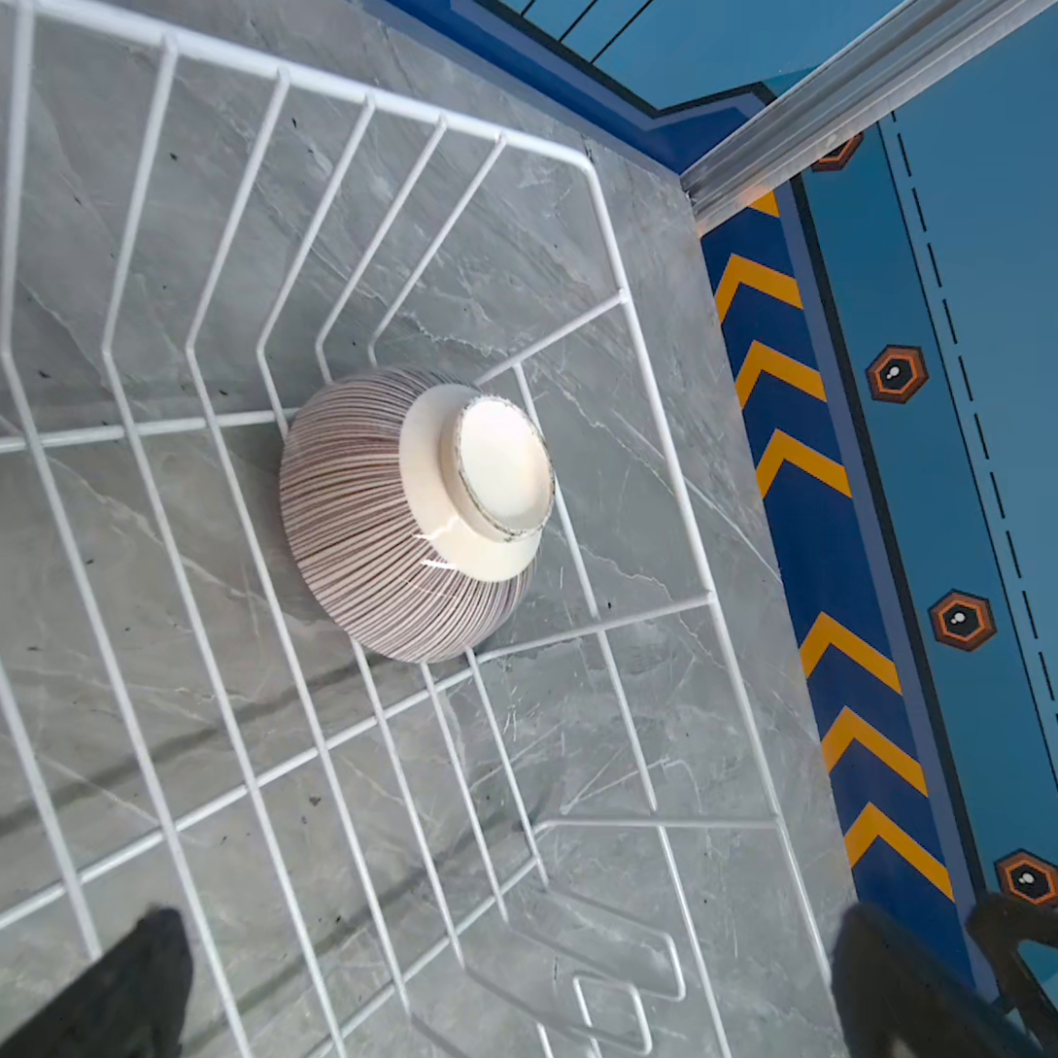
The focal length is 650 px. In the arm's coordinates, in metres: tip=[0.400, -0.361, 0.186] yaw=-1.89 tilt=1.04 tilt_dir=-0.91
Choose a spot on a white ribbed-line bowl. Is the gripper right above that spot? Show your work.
White ribbed-line bowl: pixel (394, 593)
Spot straight below the gripper: (157, 881)
Gap right in the image ≈ 0.045 m
Gap up in the image ≈ 0.084 m
Image right, in the arm's axes = (cos(yaw), sin(yaw)) = (cos(-1.89), sin(-1.89)) = (-0.314, -0.949)
Image up, in the arm's axes = (-sin(yaw), cos(yaw)) = (0.949, -0.314)
Move = gap right × image right + gap up × image up = 0.045 × (-0.314, -0.949) + 0.084 × (0.949, -0.314) = (0.066, -0.069) m
Goal = tip + move = (0.400, -0.361) + (0.066, -0.069) = (0.466, -0.430) m
Distance to move = √(0.066² + (-0.069)²) = 0.095 m
Lined up (within 0.02 m)? 0.095 ≥ 0.02, so no
